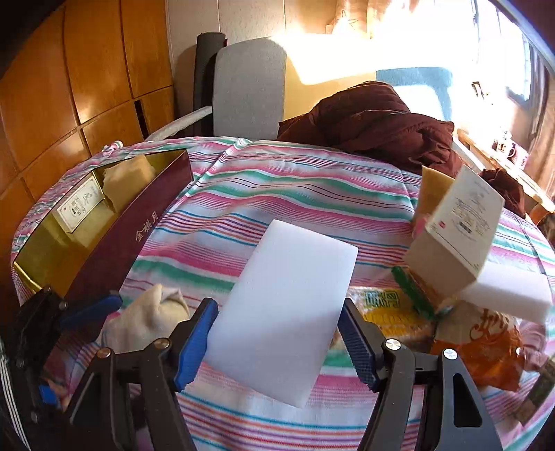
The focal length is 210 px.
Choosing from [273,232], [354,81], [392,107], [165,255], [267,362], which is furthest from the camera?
[354,81]

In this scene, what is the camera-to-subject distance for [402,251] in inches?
8.02

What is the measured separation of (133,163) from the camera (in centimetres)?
22.4

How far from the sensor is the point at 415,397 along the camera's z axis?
103 mm

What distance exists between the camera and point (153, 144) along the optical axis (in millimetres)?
477

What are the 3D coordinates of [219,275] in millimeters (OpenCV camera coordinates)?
(-51, 28, 186)

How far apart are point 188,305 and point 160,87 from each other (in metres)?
1.497

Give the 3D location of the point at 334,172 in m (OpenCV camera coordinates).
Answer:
(0.088, -0.109, 0.303)

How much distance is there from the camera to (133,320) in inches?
4.22

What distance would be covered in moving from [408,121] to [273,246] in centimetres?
31.7

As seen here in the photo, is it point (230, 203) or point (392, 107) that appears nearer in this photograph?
point (230, 203)

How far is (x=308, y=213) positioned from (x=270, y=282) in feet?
0.487

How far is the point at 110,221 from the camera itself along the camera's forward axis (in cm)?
25.2

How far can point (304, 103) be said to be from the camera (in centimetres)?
75.3

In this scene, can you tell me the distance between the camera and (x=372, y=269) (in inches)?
7.47

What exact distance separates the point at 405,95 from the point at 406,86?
1.72 inches

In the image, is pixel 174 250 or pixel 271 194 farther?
pixel 271 194
